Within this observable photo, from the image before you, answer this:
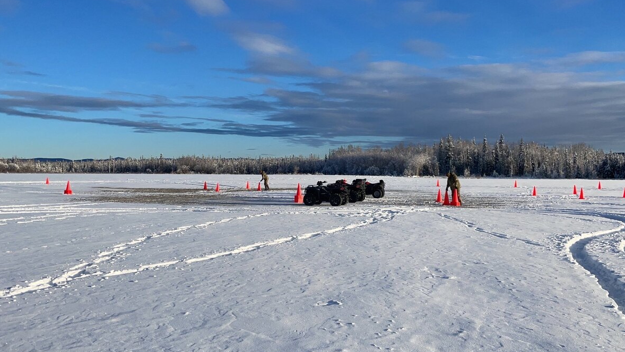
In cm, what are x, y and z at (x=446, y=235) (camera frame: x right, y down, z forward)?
(321, 142, 1197)

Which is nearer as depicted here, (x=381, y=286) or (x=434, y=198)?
(x=381, y=286)

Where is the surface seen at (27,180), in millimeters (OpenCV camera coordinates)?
(-27524, 417, 48499)

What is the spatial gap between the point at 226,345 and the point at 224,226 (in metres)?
8.97

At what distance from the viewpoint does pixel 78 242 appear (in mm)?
10458

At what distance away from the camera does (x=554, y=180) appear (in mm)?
67660

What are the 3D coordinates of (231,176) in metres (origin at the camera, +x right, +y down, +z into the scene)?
(-11.33, 0.08, 69.80)

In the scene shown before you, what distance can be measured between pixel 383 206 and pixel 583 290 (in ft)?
45.3

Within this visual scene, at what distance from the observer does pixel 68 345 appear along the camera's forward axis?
459 centimetres

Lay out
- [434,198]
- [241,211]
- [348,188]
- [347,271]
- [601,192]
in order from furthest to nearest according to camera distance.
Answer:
1. [601,192]
2. [434,198]
3. [348,188]
4. [241,211]
5. [347,271]

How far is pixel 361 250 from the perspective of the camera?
32.1 ft

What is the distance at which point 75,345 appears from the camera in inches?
180

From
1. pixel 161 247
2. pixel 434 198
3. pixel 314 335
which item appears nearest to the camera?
pixel 314 335

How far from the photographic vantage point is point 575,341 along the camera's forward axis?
4790 mm

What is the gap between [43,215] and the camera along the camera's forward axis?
54.2 ft

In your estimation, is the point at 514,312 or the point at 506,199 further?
the point at 506,199

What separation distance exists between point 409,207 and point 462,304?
14.0m

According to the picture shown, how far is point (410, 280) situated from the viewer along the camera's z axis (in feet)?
23.8

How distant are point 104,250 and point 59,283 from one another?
2663mm

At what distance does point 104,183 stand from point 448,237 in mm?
38559

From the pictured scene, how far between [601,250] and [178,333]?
859cm

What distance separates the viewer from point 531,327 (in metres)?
5.18

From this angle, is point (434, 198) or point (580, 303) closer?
point (580, 303)
